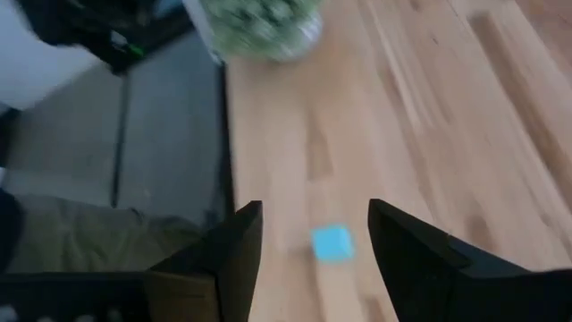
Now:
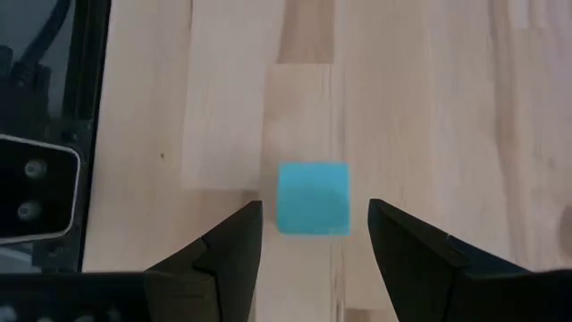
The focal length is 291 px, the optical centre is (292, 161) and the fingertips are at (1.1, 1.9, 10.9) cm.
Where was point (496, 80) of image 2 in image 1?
[415, 168]
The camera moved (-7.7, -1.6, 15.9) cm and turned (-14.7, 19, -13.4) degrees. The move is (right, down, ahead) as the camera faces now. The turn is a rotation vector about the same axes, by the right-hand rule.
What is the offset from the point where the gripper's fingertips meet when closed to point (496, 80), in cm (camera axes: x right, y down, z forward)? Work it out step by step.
Same point in image 1: (415, 168)
Lens distortion: small
Corrected for the turn = (415, 168) rotated by (14.7, -19, 13.4) degrees = (317, 111)
Parallax in x = 317 - 496 = -179 px
Pixels from centre = 317 - 292 = 25 px
Depth = (focal length * move right - pixels from centre * move ahead) / parallax = (291 * (-7.7) - 25 * 15.9) / (-179) = (-2240.7 - 397.5) / (-179) = -2638.2 / (-179) = 14.7 cm
Right of the camera = (x - centre x) * depth / focal length = (496 - 292) * 14.7 / 291 = 10.3 cm
Down from the camera = (y - centre y) * depth / focal length = (80 - 161) * 14.7 / 291 = -4.1 cm
Offset = (right, down, depth) - fingertips = (10.3, -4.1, 14.7) - (1.1, 1.9, 10.9) = (9.2, -6.0, 3.8) cm
If I closed now, would that point be between the fingertips? no
